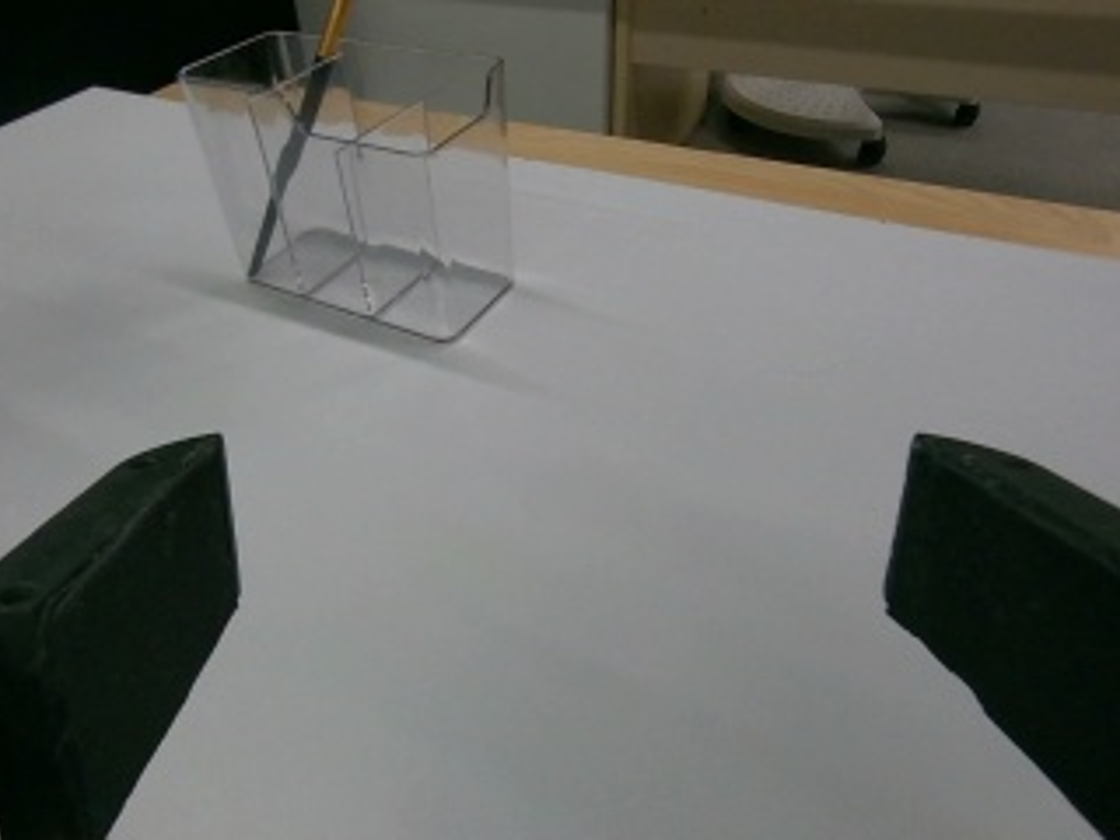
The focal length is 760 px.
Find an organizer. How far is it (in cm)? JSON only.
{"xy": [407, 194], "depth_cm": 28.2}
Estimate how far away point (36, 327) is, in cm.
35.9
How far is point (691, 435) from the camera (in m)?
0.28
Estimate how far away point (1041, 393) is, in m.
0.28
